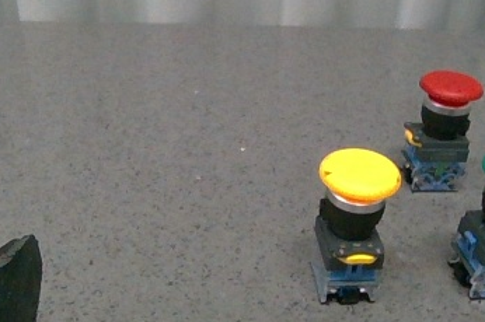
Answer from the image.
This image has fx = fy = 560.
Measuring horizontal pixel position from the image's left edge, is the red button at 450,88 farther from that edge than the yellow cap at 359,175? Yes.
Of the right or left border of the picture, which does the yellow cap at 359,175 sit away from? Left.
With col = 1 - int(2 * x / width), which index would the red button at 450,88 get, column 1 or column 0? Column 0.
